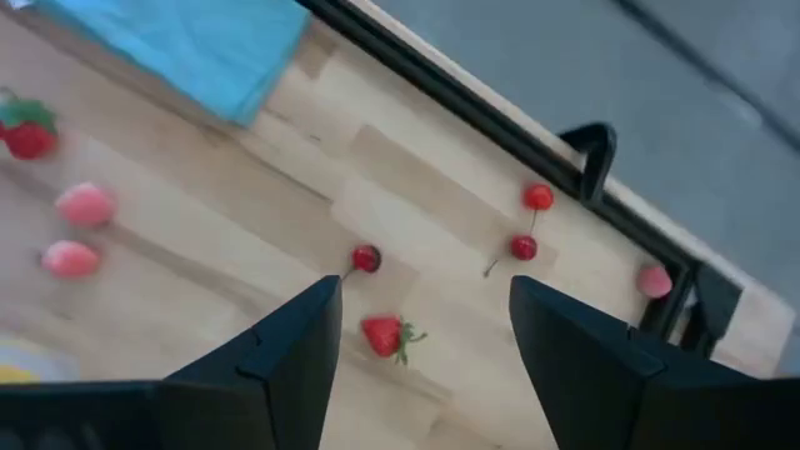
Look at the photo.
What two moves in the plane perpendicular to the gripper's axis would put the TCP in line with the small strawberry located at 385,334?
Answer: Left 2.3 cm and down 16.0 cm
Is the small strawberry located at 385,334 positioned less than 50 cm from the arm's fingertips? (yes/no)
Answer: Yes
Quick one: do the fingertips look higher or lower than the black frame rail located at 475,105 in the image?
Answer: Lower
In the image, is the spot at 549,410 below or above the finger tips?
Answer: Below
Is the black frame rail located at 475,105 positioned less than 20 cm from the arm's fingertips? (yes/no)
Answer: No
